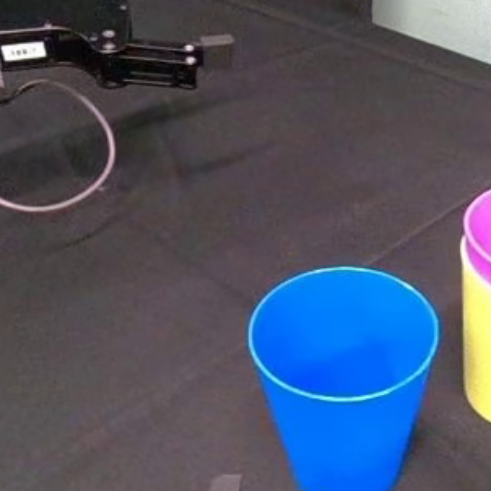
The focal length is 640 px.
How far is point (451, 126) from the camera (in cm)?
49.1
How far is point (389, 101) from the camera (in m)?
0.526
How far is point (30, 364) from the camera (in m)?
0.319
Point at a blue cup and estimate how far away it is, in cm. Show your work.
Pixel: (343, 338)
Endpoints: (299, 484), (363, 268)
Size in pixels = sqrt((363 - 299)^2 + (484 - 268)^2) = 225 px
Actual size: about 9.0 cm
Distance = focal length * actual size / size in pixels = 640 * 9.0 / 225 = 25.6 cm
